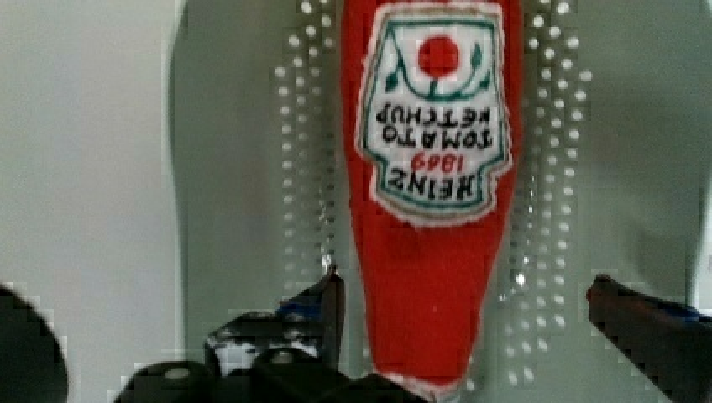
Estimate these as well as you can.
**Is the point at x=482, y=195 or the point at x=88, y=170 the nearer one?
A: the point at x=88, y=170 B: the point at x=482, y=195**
B

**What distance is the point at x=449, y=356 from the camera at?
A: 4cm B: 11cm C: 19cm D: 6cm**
C

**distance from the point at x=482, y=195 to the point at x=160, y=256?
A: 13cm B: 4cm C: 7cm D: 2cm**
A

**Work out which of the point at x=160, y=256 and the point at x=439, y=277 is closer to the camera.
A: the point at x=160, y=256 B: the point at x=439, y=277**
B

